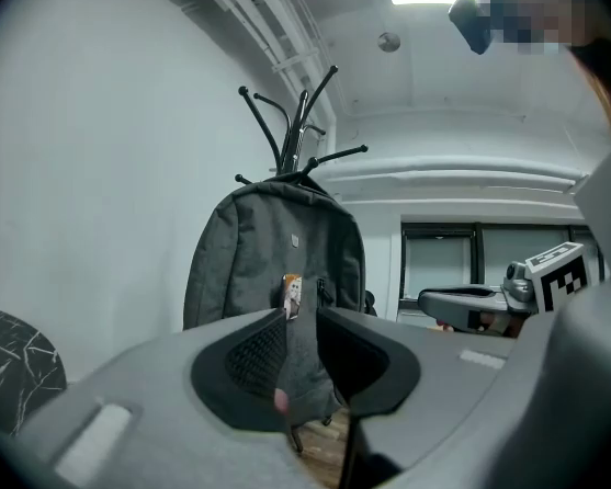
1. how far away is the spot at pixel [364, 215] from the spot at pixel [452, 204]
Answer in m. Just the number.
0.97
2. how far away is the spot at pixel [292, 294] from the spot at pixel [247, 126]
Answer in m. Just the number.
1.39
3. how far away is the spot at pixel [414, 259] from the spot at pixel [365, 81]
Answer in m. Just the number.
2.20
4. please estimate depth for the spot at pixel [364, 215]
Answer in m. Just the number.
1.70
5. The spot at pixel [452, 204] — depth in m? Just the number.
1.37
